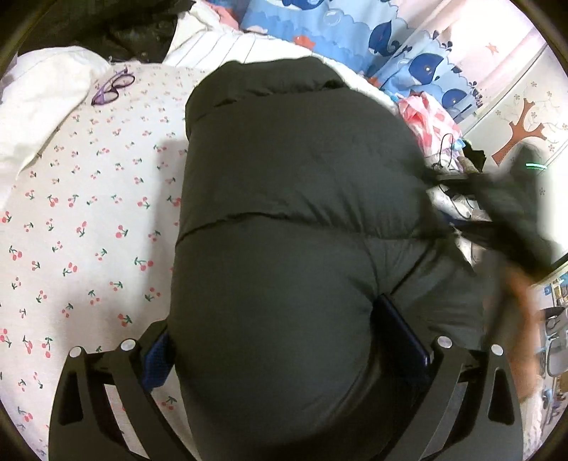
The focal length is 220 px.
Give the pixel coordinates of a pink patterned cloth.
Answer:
(425, 117)

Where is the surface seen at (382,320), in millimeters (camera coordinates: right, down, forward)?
(49, 40, 97)

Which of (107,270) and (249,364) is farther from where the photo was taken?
(107,270)

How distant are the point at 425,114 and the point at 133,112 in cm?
96.0

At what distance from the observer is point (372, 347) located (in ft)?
0.300

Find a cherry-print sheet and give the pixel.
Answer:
(82, 227)

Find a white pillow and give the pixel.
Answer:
(42, 103)

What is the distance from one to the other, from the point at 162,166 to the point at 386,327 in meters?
0.273

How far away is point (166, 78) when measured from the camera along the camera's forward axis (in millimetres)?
318

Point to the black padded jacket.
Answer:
(295, 199)

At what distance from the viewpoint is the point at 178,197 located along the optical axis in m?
0.221

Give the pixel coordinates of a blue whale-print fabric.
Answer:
(401, 46)

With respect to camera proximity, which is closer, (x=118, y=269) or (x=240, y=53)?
(x=118, y=269)

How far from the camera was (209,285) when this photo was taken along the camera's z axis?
8.2 centimetres

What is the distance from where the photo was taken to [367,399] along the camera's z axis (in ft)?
0.241

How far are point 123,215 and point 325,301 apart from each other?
211mm

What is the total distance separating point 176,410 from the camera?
118mm

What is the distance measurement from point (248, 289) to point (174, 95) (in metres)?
0.403

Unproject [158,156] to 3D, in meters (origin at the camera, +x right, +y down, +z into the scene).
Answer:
(-0.158, -0.104, 0.231)

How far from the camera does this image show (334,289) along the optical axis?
0.294 feet

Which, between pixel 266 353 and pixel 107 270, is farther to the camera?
pixel 107 270

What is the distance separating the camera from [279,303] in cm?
7.9
